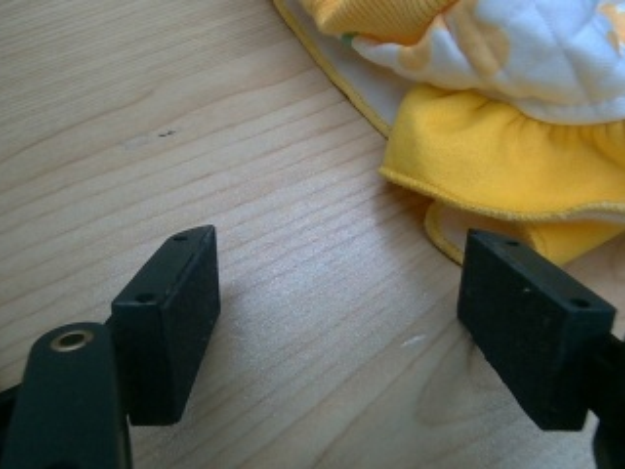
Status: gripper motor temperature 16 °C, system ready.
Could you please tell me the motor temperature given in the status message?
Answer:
16 °C
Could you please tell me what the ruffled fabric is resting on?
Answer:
The fabric is resting on the wood-grain surface.
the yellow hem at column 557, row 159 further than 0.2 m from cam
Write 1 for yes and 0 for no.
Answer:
0
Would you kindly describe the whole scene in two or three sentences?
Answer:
Two black gripper jaws reach in from the lower left and lower right, with a gap between them. Beneath them is a light wood-grain surface with a few small marks. At the upper right lies a yellow and white cloth item with a quilted, patterned part and a ruffled yellow edge.
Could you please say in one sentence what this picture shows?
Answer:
It shows a close-up view from a gripper with two dark jaws open above a pale wooden surface, with a yellow and white piece of fabric nearby.
